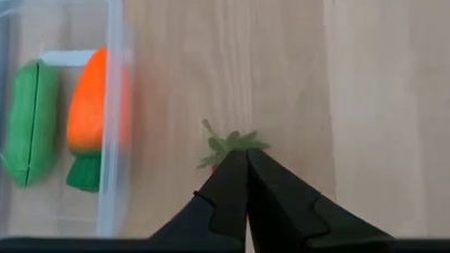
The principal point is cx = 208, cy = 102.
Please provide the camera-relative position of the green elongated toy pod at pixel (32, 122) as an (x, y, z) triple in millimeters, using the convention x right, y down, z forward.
(-120, 13, 243)
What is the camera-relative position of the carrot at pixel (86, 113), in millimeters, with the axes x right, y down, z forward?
(-75, 6, 218)
